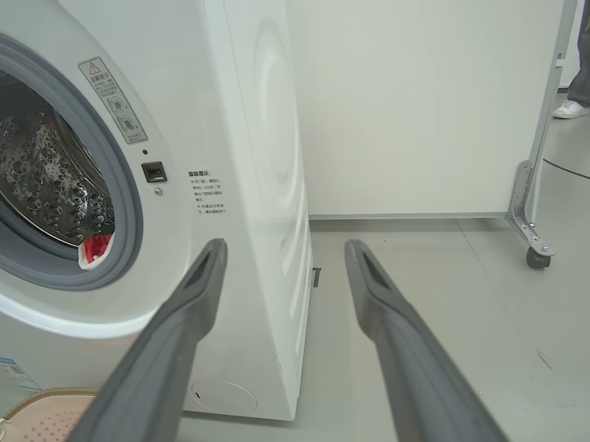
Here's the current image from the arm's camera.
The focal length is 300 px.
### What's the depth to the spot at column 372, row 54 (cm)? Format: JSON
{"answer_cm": 77.8}

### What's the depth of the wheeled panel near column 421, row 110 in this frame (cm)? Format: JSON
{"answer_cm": 82.4}

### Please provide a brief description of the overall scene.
A white front-loading appliance with an open round drum stands on the left, on a smooth grey floor. Behind it is a large white panel in a metal frame, and part of a person's leg and shoe appears at the upper right. Two dark gripper fingers extend into the view from the bottom.

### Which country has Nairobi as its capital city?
Nairobi is the capital city of Kenya.

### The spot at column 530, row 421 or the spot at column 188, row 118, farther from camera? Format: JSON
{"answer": "spot at column 530, row 421"}

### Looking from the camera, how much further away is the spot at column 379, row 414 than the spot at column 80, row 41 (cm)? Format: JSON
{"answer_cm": 26.4}

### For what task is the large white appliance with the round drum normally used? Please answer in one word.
Laundry

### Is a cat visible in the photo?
No, there is no cat.

